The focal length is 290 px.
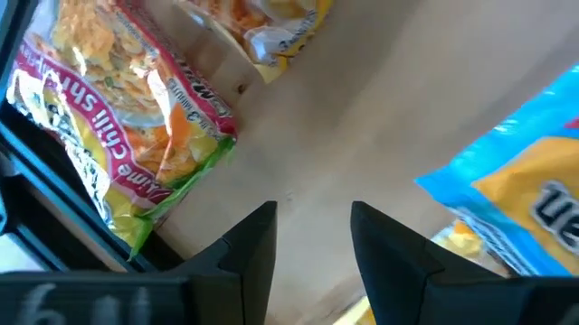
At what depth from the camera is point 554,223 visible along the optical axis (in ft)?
0.312

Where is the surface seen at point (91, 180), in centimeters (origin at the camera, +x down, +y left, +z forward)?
(0.8, 10.5, 15.2)

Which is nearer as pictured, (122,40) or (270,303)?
(122,40)

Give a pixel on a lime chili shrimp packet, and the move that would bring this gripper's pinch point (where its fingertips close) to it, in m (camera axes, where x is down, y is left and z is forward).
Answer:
[118, 135], offset (-0.033, 0.093, 0.031)

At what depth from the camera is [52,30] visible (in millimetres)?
138

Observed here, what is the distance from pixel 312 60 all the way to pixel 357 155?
0.173ft

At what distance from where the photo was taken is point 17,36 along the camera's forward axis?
0.170 metres

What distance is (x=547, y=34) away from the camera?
120mm

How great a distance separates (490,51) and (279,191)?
0.120 metres

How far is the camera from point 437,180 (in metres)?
0.108

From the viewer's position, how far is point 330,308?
0.562 ft

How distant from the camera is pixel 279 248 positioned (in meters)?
0.171

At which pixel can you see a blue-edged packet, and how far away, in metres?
[516,199], 0.097 metres

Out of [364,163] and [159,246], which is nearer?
[364,163]

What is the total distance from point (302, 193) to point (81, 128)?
117 millimetres

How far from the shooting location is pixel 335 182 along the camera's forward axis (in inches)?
6.10

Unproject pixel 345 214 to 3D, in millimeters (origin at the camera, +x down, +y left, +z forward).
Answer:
(26, -29, 157)

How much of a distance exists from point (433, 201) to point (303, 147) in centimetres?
7.1
